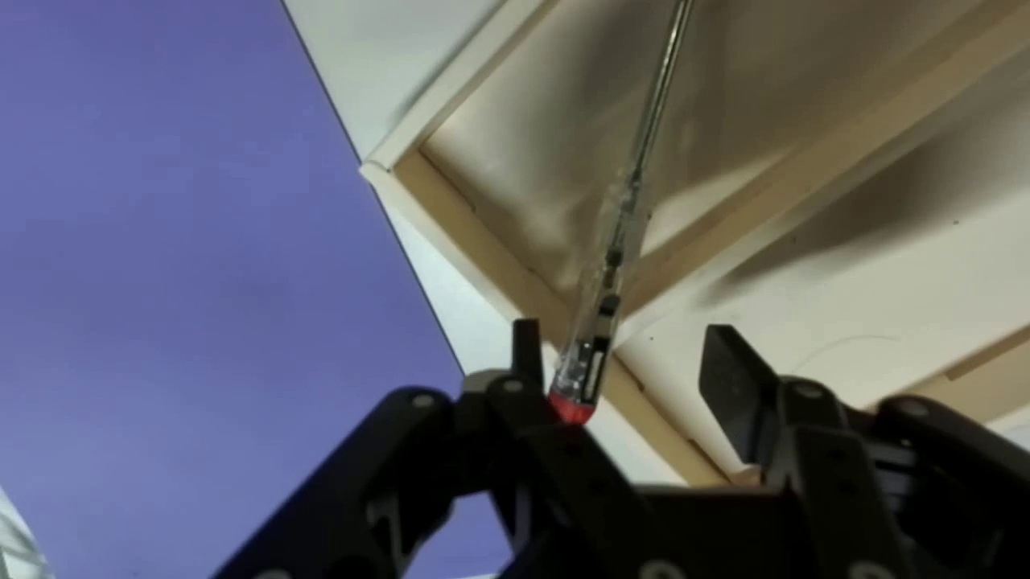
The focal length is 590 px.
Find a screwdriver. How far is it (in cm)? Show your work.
Position in the image: (574, 395)
Edge pixels: (601, 202), (648, 215)
Apparent size = √((648 − 601)² + (215 − 202)²) = 49 px
True size ≈ 1.4 cm
Depth = focal length × true size ÷ apparent size = 590 × 1.4 ÷ 49 = 16.9 cm
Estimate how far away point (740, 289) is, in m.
0.192
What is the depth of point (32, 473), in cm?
29.0
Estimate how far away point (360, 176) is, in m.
0.199
